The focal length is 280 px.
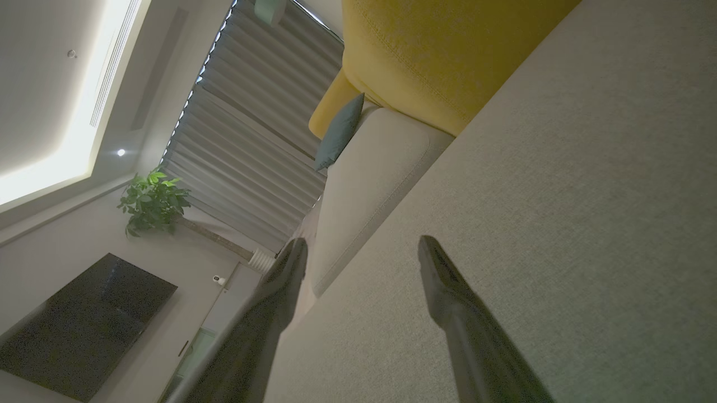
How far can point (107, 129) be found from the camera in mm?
2938

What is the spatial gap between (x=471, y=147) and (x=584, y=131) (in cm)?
15.0

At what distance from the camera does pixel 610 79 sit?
22.3 centimetres

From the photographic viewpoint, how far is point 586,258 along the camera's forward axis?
16.8 centimetres

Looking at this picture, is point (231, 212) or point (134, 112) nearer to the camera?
point (134, 112)

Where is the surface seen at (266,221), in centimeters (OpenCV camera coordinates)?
(-142.8, -3.5, 428.5)

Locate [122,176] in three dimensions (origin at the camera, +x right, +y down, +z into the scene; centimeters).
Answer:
(-322.2, -65.0, 366.7)

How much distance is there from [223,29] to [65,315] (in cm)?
332.0

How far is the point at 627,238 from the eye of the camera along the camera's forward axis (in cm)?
15.5

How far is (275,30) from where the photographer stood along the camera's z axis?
10.565 ft

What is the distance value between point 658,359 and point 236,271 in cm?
344.1

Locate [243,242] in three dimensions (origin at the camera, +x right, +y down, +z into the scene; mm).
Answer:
(-1756, 281, 4188)

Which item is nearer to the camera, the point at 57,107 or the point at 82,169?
the point at 57,107

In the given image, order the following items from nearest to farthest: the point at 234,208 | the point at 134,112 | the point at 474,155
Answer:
1. the point at 474,155
2. the point at 134,112
3. the point at 234,208

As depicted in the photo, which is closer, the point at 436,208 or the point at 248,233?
the point at 436,208

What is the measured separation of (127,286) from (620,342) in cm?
338.8

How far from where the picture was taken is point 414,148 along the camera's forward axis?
667 mm

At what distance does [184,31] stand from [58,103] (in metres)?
1.580

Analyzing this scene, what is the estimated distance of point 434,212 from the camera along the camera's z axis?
0.339 m

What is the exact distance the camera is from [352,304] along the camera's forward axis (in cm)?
39.0

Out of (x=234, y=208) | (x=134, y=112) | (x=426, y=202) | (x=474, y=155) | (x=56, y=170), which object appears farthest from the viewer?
(x=234, y=208)

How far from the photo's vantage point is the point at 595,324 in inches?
5.83

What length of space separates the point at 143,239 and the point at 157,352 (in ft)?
4.689
